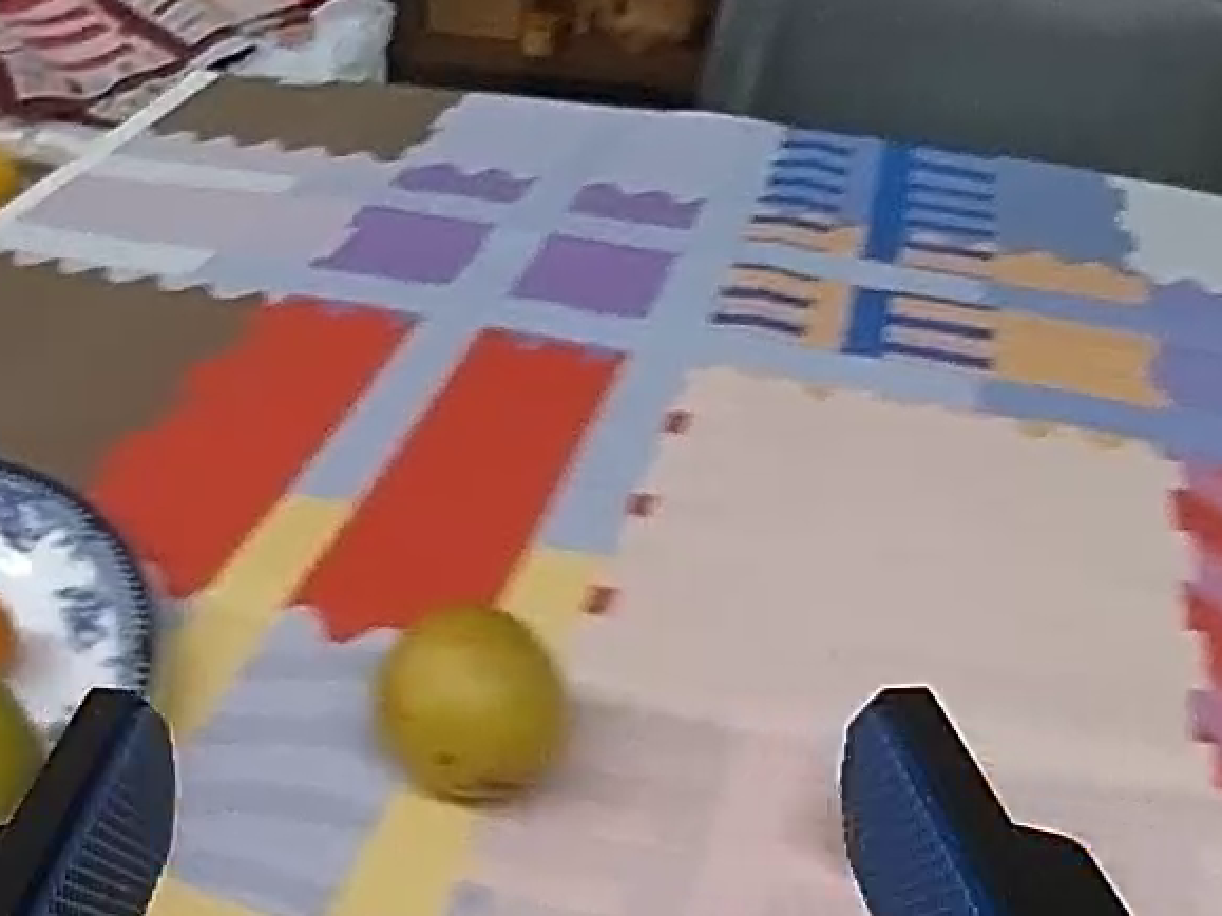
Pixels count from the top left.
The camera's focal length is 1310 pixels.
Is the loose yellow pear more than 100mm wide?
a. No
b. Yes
a
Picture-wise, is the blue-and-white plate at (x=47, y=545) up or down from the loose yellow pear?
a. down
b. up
b
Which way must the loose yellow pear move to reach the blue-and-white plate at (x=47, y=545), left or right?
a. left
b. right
a
